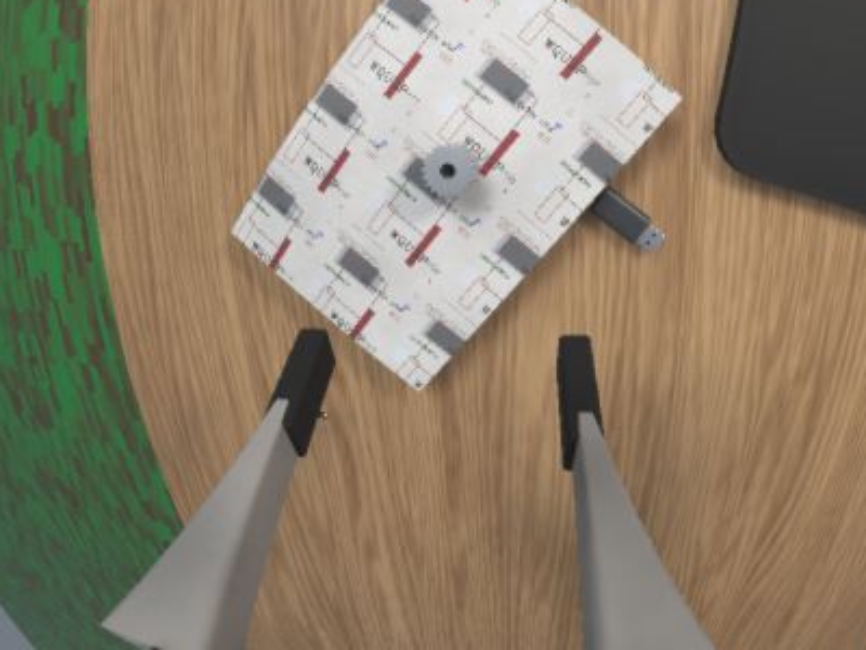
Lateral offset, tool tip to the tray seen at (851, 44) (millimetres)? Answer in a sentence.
With respect to the gripper tips, the lateral displacement of the tray seen at (851, 44) is 207 mm to the right.

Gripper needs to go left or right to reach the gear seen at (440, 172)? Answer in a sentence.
The lateral correction needed for the gear seen at (440, 172) is to the left.

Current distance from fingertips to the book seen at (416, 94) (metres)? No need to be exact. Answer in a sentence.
From the fingertips, the distance to the book seen at (416, 94) comes to 0.14 m.

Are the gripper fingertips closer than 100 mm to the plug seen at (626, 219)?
No

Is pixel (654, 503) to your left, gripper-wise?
No

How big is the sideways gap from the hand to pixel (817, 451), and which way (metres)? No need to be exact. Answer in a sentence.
The sideways correction needed to align the end effector with pixel (817, 451) is 0.23 m to the right.

